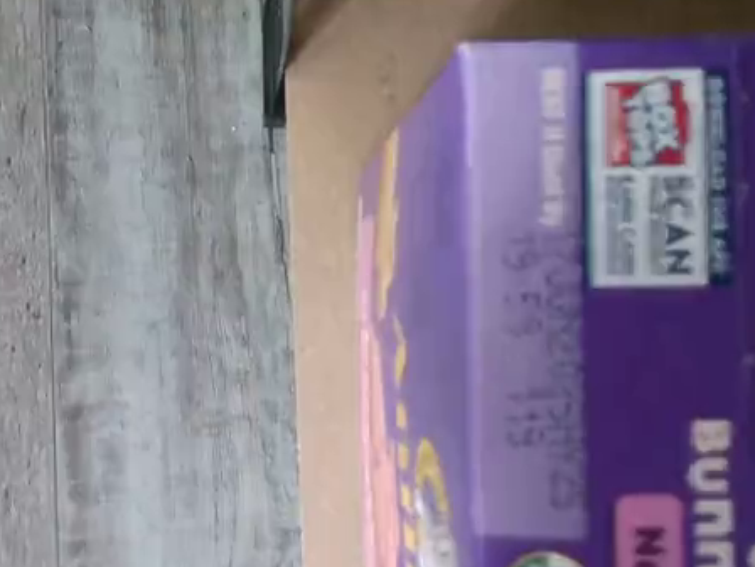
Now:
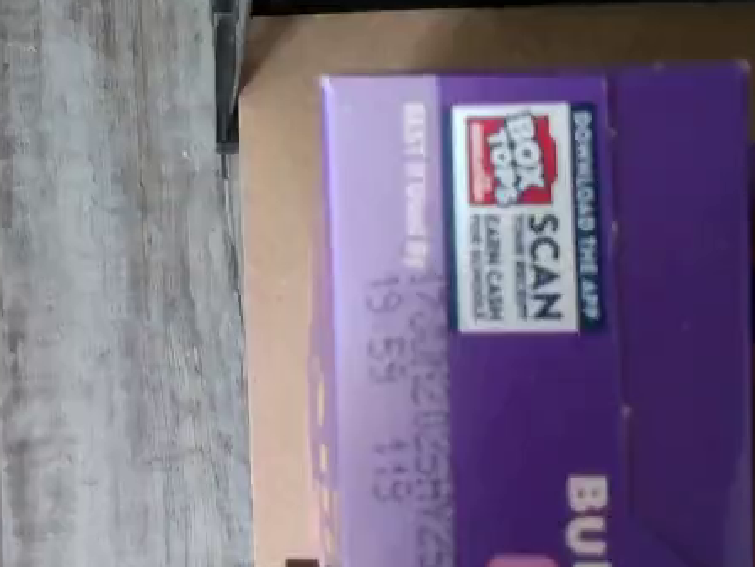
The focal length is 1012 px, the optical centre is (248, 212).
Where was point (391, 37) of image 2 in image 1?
[437, 12]
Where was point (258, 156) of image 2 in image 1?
[305, 130]
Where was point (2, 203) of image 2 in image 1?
[56, 177]
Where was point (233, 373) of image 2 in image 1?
[279, 344]
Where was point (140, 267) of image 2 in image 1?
[189, 240]
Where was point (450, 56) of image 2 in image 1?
[496, 30]
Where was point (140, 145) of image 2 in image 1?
[189, 121]
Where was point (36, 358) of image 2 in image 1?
[89, 327]
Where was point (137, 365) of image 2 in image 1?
[186, 335]
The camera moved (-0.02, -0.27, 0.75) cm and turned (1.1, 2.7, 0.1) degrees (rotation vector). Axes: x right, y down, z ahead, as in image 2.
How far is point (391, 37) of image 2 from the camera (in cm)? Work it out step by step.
Match in image 1: (437, 12)
Lens distortion: small
With the camera's turn undone = (437, 12) rotated by (-1.1, -2.7, -0.1) degrees = (387, 33)
Parallax in x = 387 − 391 = -4 px, too small to triangulate
Depth by eye ≈ 32.0 cm
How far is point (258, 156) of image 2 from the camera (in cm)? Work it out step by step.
Match in image 1: (305, 130)
Lens distortion: small
With the camera's turn undone = (305, 130) rotated by (-1.1, -2.7, -0.1) degrees = (257, 150)
Parallax in y = 150 − 156 = -6 px, too small to triangulate
Depth by eye ≈ 31.5 cm
